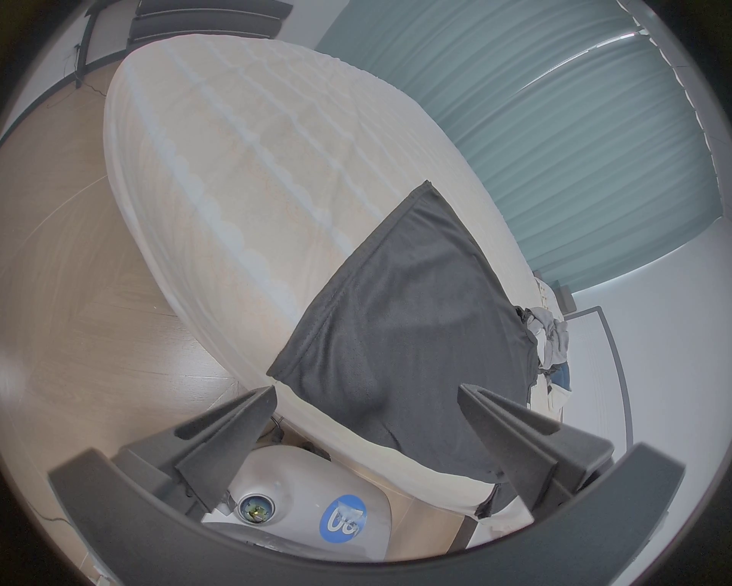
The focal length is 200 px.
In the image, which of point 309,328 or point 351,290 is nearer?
point 309,328

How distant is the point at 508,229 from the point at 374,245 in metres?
1.28

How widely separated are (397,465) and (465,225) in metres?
0.46

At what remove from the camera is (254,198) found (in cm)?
13.4

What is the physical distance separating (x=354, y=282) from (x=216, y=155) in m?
0.16

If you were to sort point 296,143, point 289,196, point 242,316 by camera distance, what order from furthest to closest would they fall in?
point 296,143, point 289,196, point 242,316

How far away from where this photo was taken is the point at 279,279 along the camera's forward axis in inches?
5.20

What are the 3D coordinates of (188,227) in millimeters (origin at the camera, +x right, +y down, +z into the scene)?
(-122, -45, 105)

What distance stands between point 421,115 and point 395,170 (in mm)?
868

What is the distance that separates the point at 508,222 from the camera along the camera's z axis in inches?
52.94

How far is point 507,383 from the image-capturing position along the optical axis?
306 millimetres

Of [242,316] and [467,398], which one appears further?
[242,316]

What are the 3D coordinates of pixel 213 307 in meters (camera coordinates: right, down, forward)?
(-0.105, 0.010, 0.116)

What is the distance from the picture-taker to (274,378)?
0.393 feet

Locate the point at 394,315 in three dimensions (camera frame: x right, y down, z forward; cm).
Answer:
(2.6, 2.1, 17.9)

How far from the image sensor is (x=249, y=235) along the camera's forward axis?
0.13 meters

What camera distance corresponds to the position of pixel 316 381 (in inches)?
5.02

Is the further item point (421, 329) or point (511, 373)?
point (511, 373)

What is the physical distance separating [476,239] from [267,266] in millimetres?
473

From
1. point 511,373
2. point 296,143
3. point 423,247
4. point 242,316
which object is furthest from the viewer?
point 511,373

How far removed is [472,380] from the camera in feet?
0.76

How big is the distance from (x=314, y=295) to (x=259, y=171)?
119 millimetres

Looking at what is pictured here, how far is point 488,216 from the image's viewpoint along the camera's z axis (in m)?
0.69
